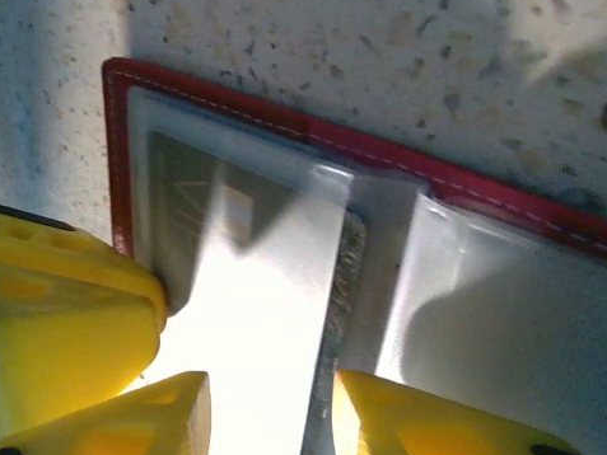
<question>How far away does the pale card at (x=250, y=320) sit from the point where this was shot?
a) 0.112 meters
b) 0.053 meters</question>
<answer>a</answer>
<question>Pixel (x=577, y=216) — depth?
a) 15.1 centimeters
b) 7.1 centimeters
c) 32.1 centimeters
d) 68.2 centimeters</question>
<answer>b</answer>
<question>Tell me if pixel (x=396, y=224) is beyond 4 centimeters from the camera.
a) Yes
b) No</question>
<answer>a</answer>
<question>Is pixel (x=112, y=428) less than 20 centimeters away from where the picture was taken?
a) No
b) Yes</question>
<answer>b</answer>
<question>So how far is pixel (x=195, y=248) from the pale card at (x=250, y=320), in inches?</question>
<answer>0.8 inches</answer>
